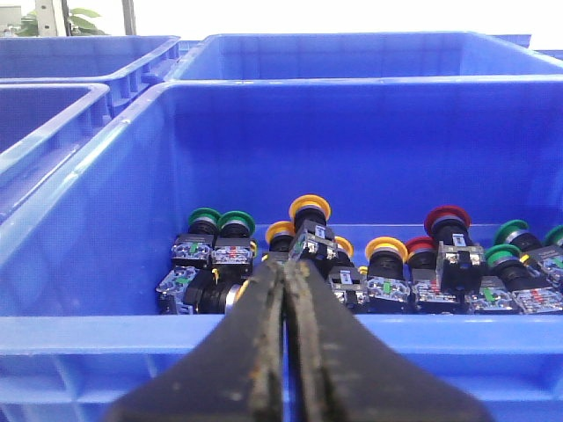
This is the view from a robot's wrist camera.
<question>From the gripper, is the yellow button at (310, 208) toward the left or right edge of the image?
A: left
B: right</question>
<answer>B</answer>
<question>To place the red button at (448, 221) at the yellow button at (310, 208), which direction across the image would it travel, left or right?
A: right
B: left</question>
<answer>B</answer>
